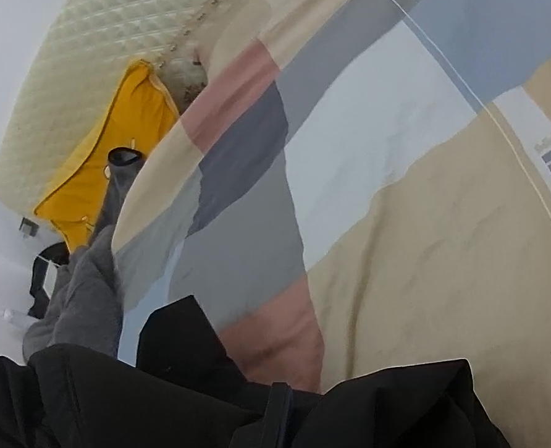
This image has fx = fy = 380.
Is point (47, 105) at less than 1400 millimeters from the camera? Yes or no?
Yes
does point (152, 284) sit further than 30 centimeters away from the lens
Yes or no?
Yes
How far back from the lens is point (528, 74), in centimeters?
Around 21.2 centimeters
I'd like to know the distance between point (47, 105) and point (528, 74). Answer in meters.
Around 1.186 meters
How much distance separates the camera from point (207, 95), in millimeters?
Around 599 millimeters
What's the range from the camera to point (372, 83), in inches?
Around 12.6 inches
